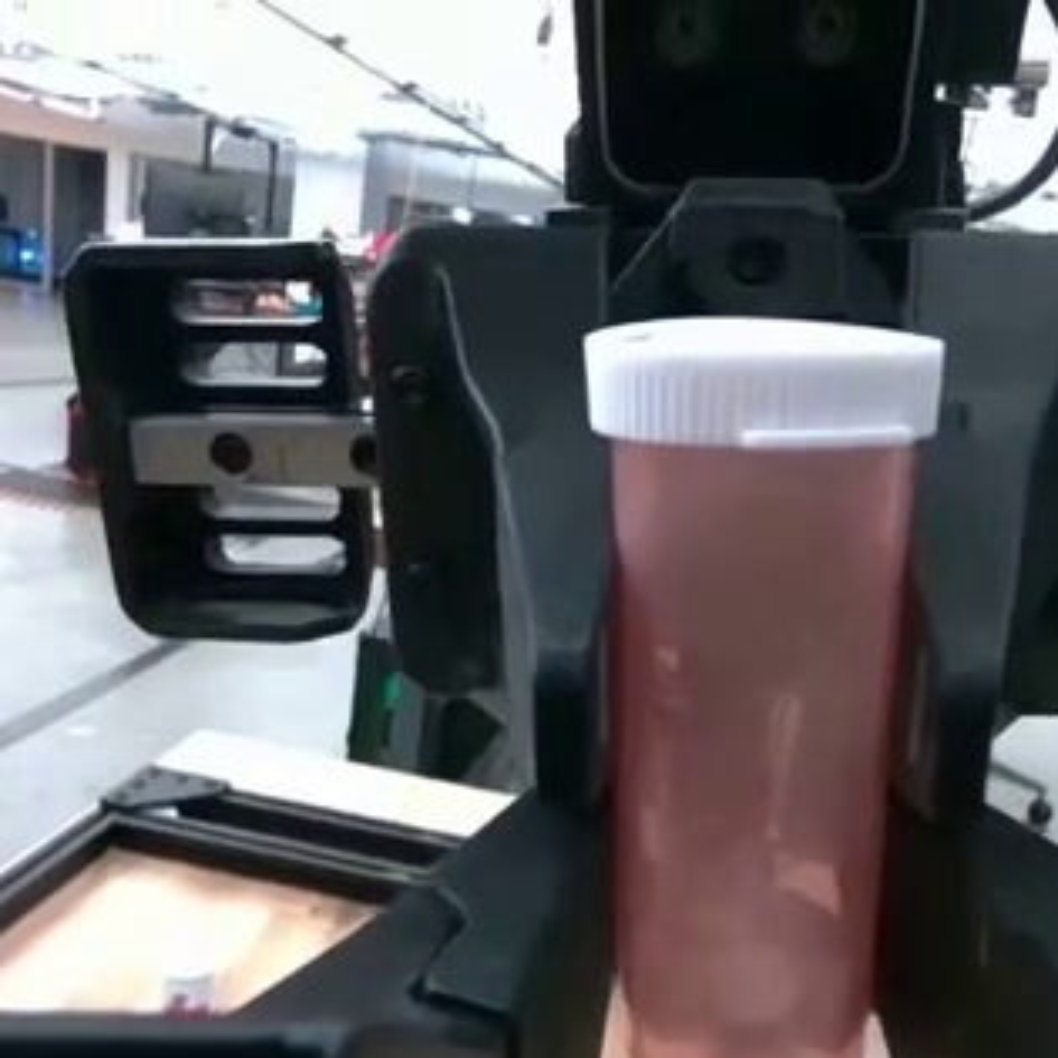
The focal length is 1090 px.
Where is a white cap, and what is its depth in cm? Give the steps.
Position in the image: (737, 384)
Edges: (589, 384), (938, 384)
Size in the image = 938 - 589 = 349 px
Physical size ~ 2.6 cm
Distance = focal length * physical size / size in the image = 1090 * 2.6 / 349 = 8.1 cm
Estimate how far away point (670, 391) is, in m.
0.079
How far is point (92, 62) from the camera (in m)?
4.811
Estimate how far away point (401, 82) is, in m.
4.649
